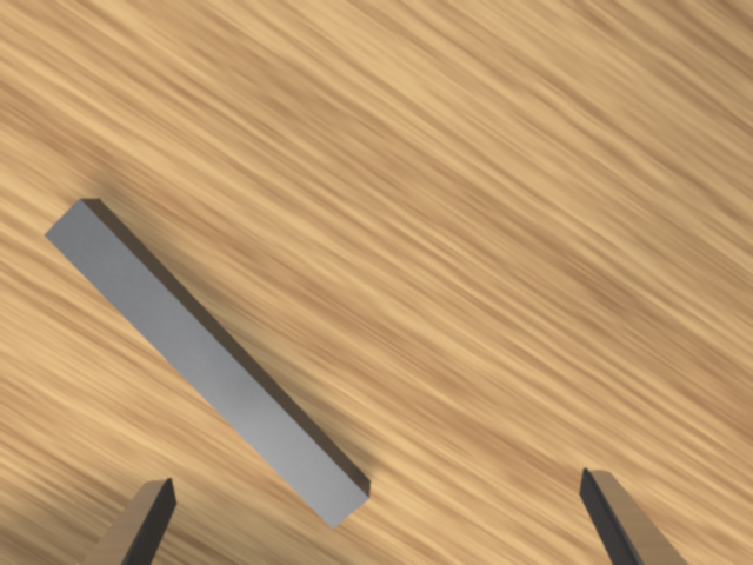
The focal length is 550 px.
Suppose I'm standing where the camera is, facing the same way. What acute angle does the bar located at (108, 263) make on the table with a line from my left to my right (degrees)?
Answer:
48°
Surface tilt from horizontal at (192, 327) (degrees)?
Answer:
1°
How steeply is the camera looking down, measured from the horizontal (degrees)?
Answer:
81°
